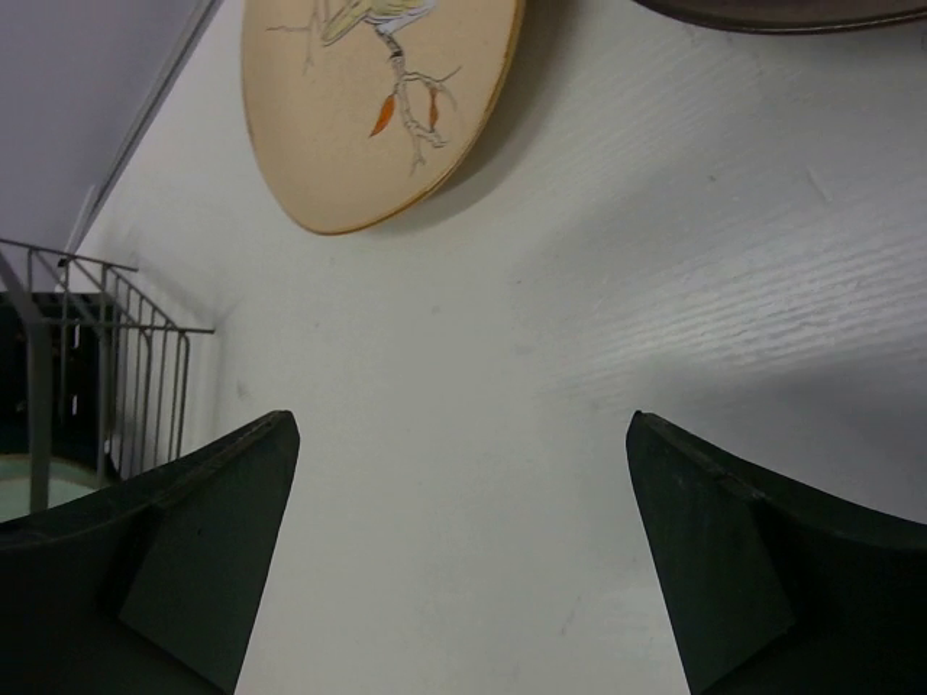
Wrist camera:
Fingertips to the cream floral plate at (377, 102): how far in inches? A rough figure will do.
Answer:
7
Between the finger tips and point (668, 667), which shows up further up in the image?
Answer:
the finger tips
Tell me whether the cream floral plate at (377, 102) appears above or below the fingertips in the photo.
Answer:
above
